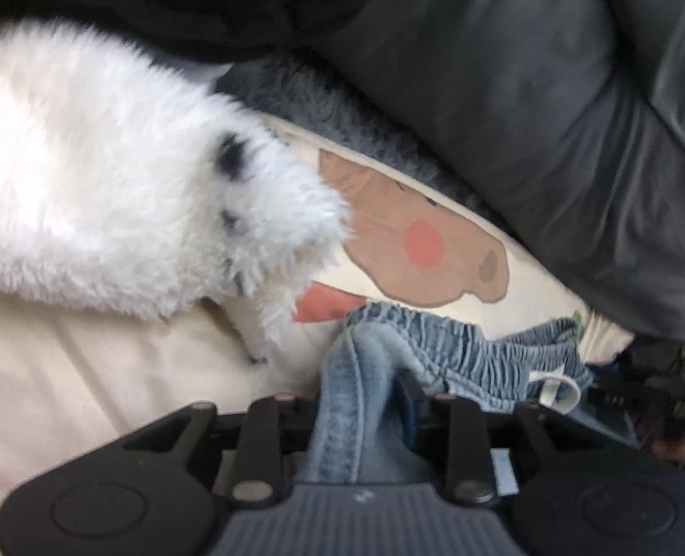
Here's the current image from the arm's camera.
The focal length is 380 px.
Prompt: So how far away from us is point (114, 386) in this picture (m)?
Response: 0.125 meters.

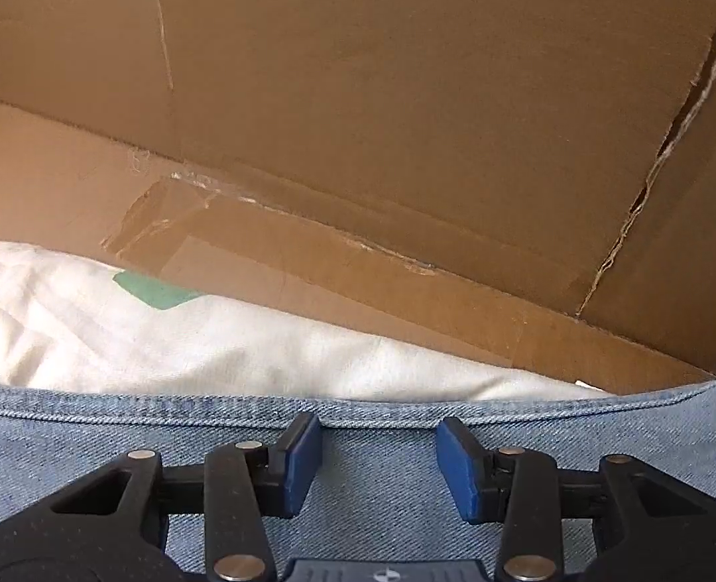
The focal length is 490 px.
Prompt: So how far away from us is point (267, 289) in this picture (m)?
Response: 0.190 meters.

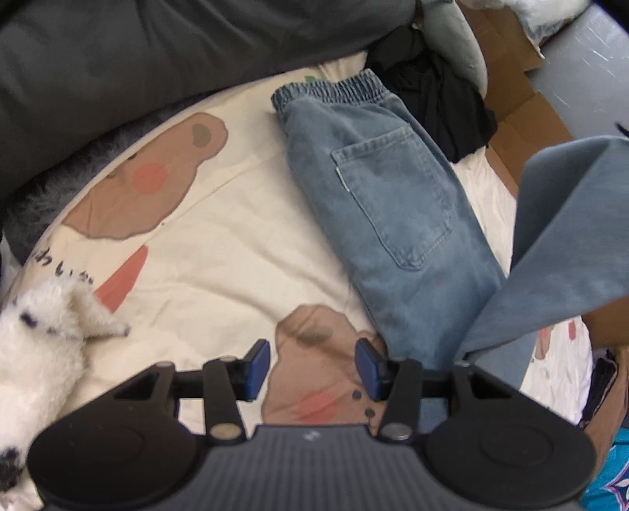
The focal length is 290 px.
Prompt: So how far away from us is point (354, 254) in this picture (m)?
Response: 0.278 meters.

